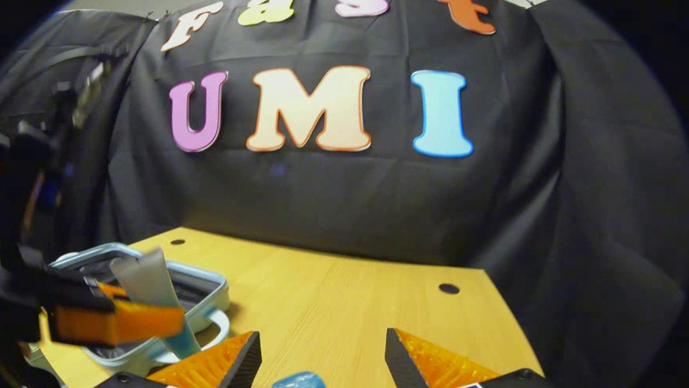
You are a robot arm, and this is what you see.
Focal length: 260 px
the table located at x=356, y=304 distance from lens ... 48.9 cm
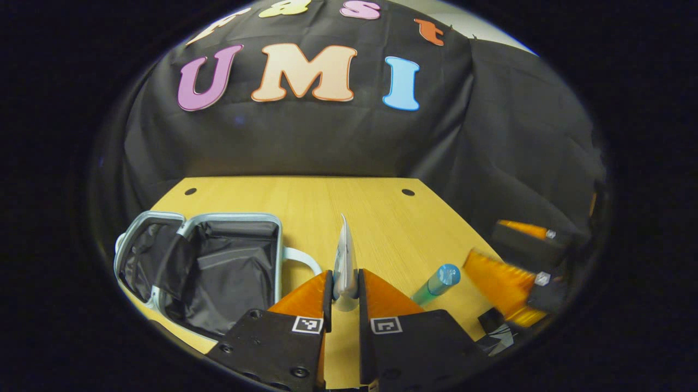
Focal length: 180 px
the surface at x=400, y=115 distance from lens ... 57.6 cm
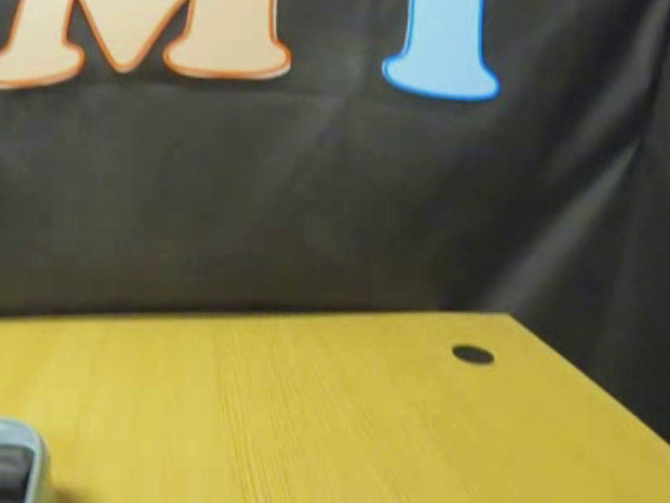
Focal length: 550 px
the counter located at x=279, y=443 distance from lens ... 39.5 cm
